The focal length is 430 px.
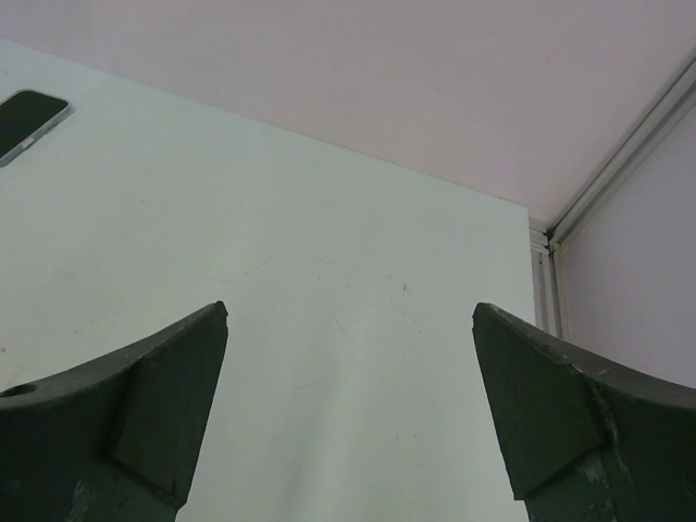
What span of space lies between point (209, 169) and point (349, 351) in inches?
12.51

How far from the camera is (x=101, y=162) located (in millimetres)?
544

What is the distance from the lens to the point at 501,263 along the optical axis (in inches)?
22.73

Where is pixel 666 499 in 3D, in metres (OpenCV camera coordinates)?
(0.046, 0.035, 0.062)

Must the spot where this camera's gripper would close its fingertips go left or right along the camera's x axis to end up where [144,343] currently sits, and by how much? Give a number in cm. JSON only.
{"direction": "left", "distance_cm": 5.1}

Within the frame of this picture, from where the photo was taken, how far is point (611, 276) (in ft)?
1.751

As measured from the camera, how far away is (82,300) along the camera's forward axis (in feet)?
1.388

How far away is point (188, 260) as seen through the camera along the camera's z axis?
0.479 m

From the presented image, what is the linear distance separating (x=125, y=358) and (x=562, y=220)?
0.683 m

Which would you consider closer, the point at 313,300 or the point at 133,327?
the point at 133,327

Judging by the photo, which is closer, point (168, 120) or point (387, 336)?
point (387, 336)

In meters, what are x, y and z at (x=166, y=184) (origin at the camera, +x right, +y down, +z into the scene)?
(-0.239, -0.102, 0.543)

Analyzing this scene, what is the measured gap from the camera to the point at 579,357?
0.309ft

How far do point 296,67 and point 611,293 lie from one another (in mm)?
508

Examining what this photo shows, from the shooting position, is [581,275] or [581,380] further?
[581,275]

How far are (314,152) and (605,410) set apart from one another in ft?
1.996

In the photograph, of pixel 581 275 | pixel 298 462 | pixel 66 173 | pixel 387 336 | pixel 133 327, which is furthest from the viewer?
pixel 581 275

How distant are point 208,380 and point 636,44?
0.583m

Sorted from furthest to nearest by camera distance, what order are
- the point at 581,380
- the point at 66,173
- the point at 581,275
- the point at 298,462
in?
1. the point at 581,275
2. the point at 66,173
3. the point at 298,462
4. the point at 581,380

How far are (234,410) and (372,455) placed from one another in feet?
0.436

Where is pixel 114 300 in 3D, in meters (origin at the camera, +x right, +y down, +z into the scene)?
(-0.243, 0.037, 0.430)

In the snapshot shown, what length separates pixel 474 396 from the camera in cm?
44.6

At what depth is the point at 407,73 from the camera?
0.557 m

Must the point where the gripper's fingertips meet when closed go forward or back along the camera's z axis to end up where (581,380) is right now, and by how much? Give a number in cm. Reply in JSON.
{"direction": "back", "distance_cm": 6.9}

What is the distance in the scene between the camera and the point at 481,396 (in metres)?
0.448

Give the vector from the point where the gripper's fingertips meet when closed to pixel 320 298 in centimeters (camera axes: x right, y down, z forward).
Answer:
(-3.6, 2.2, 33.3)

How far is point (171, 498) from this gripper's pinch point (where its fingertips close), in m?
0.075
